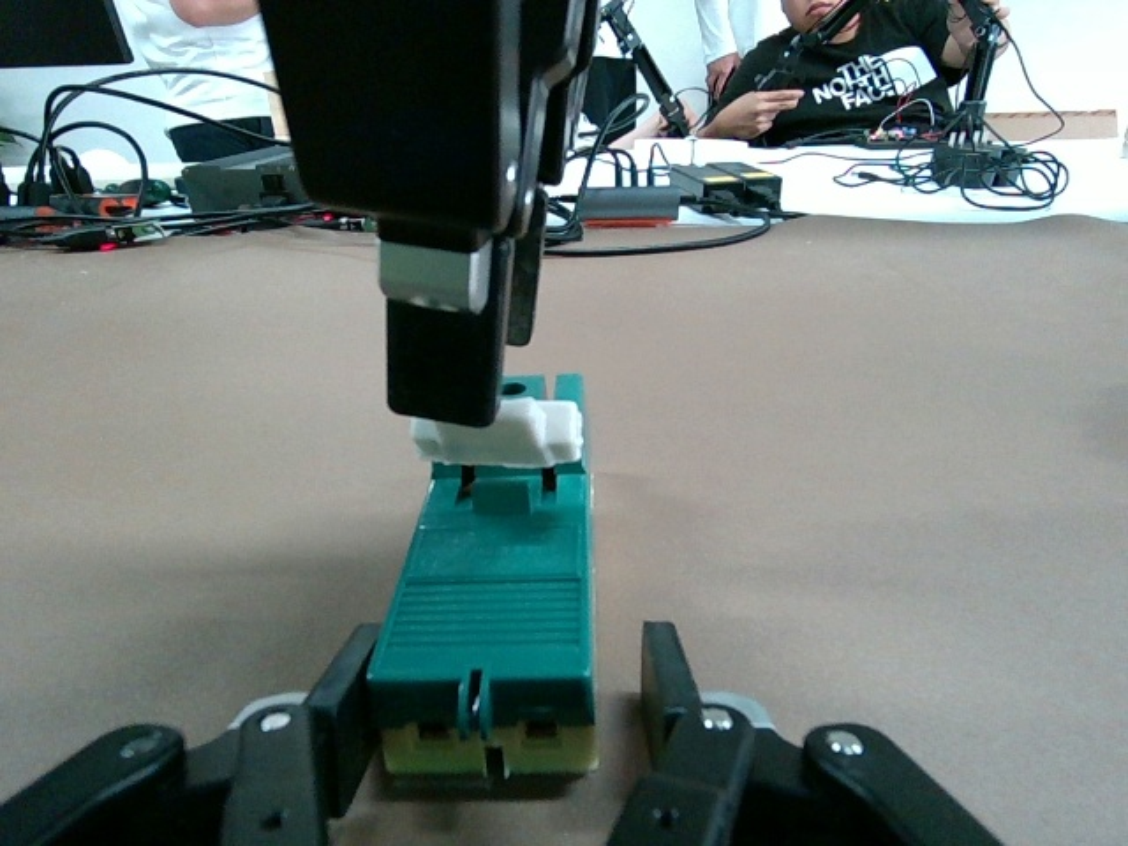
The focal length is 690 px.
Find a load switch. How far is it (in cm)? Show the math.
Pixel: (492, 617)
Opposite edges: (477, 448), (484, 776)
Size in the image = sqrt((484 - 477)^2 + (776 - 448)^2) = 328 px
True size ≈ 6.9 cm
Distance = focal length * true size / size in the image = 690 * 6.9 / 328 = 14.5 cm
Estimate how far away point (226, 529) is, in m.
0.220
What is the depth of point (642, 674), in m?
0.158
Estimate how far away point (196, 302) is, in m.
0.444
